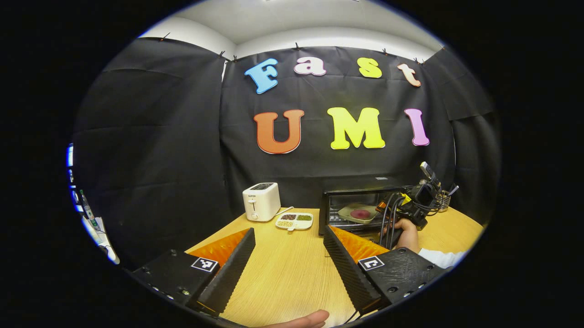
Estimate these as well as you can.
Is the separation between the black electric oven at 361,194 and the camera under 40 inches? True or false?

true

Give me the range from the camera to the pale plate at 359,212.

The pale plate at 359,212 sits about 20.6 inches away.

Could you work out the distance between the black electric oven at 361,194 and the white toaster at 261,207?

I get 16.6 inches.

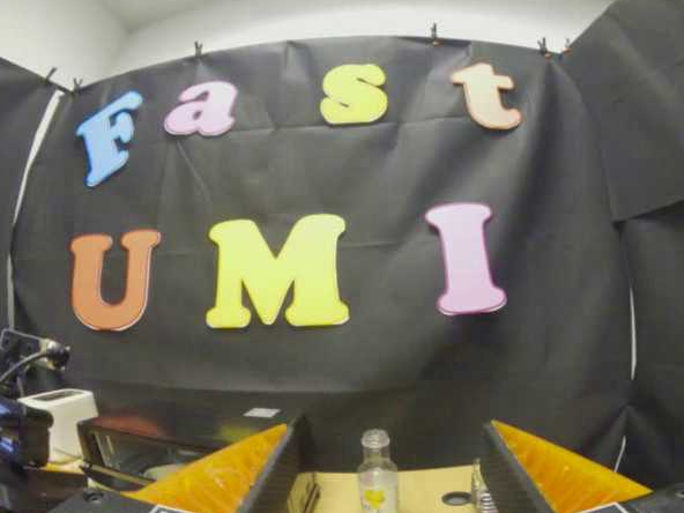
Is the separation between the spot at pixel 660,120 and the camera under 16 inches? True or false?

false

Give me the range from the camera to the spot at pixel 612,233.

The spot at pixel 612,233 sits about 31.8 inches away.

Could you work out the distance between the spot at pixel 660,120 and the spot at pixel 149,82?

I get 60.4 inches.

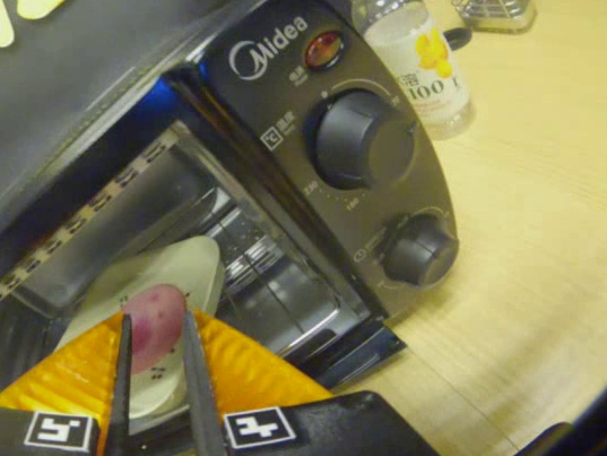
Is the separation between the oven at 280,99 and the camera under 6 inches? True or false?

true

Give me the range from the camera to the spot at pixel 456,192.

The spot at pixel 456,192 sits about 10.2 inches away.

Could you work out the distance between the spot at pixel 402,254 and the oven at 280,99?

I get 3.5 inches.

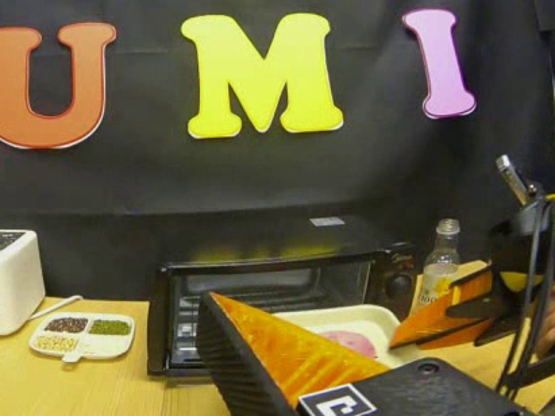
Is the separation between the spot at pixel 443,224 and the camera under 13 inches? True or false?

false

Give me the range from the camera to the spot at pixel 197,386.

The spot at pixel 197,386 sits about 21.5 inches away.

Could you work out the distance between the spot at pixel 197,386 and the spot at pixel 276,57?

I get 29.7 inches.

